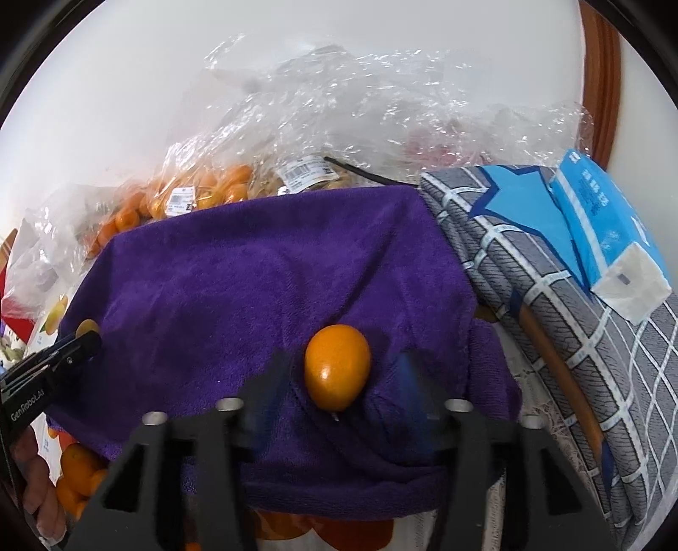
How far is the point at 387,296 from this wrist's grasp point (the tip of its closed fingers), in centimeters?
5.2

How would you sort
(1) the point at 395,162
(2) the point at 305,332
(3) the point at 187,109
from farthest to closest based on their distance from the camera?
1. (3) the point at 187,109
2. (1) the point at 395,162
3. (2) the point at 305,332

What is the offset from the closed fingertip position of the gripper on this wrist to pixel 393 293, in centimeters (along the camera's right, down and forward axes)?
(3.1, -3.3, 3.3)

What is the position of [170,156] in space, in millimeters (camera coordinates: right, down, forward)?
(-243, -185, 273)

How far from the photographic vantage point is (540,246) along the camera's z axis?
133 mm

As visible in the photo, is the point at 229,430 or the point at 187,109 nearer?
the point at 229,430

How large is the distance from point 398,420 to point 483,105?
383 millimetres

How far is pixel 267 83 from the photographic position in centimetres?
24.0

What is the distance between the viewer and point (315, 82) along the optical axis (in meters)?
0.239

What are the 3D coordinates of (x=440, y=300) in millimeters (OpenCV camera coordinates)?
(53, 7, 135)

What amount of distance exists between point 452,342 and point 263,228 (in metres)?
0.168

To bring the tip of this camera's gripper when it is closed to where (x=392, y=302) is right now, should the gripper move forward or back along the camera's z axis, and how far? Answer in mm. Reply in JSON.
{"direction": "forward", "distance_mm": 29}

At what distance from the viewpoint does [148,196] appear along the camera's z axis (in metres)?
0.281

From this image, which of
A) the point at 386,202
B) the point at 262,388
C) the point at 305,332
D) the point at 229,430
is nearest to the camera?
the point at 229,430

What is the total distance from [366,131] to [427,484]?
12.08 inches

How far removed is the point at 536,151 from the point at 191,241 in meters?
0.428

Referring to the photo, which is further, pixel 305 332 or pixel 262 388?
pixel 305 332

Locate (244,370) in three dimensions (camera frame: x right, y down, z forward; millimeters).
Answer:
(-57, 47, 136)

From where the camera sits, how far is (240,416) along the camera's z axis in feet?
0.227

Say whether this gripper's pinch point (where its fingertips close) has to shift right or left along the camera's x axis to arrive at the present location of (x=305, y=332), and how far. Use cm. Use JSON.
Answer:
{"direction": "left", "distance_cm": 2.3}

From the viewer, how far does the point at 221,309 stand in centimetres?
16.9

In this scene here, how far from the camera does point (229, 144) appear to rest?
26.6cm

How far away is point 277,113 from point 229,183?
0.343 ft

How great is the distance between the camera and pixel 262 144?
265mm

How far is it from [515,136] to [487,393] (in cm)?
35.0

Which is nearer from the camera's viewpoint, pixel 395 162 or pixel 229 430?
pixel 229 430

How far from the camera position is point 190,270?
201 millimetres
